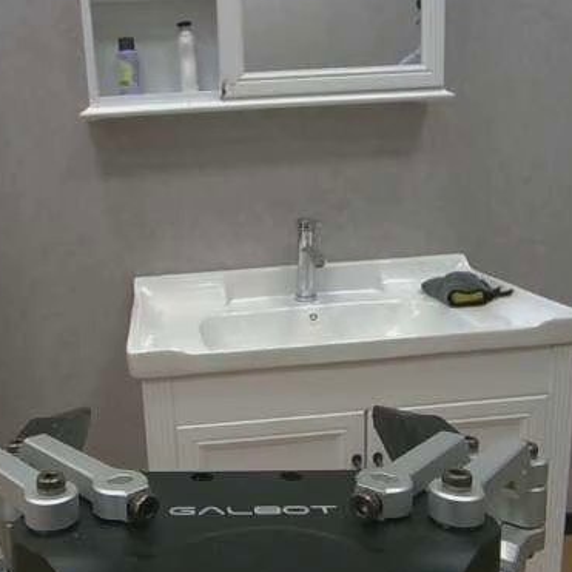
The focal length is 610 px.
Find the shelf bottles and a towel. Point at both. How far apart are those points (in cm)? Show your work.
Shelf bottles: at (125, 65), depth ≈ 127.6 cm
Towel: at (460, 286), depth ≈ 129.0 cm
Offset across the image ≈ 85.0 cm
Depth offset = 129.0 - 127.6 = 1.4 cm
Total distance = sqrt(offset across the image^2 + depth offset^2) = sqrt(85.0^2 + 1.4^2) = 85.0 cm
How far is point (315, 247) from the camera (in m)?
1.377
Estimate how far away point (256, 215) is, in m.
1.433
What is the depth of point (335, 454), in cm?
106.1
